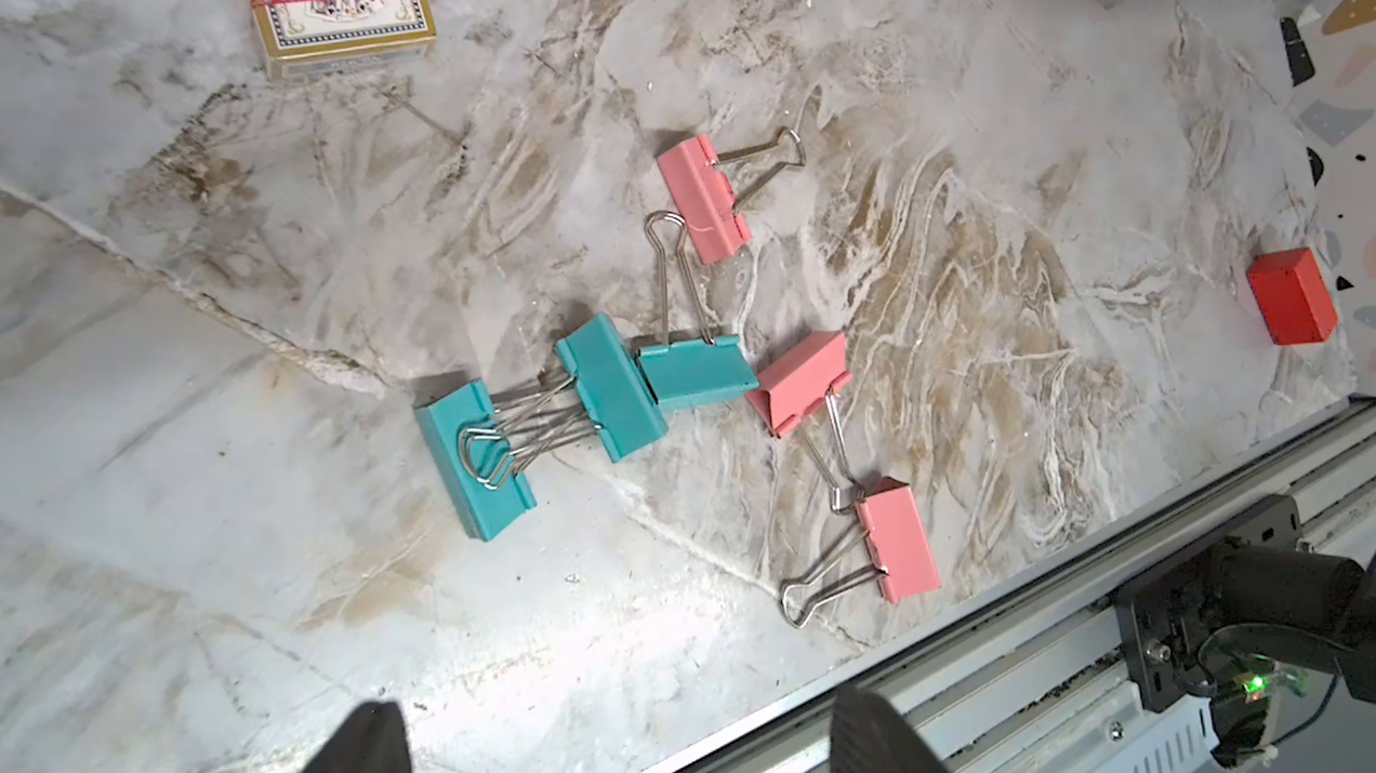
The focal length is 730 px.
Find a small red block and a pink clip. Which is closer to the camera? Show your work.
Small red block: at (1295, 302), depth: about 51.1 cm
Pink clip: at (804, 378), depth: about 33.1 cm
Depths: 33.1 < 51.1
Closer to the camera: pink clip
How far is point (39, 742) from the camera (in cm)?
21.5
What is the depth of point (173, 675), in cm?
23.0
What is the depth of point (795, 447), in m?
0.341
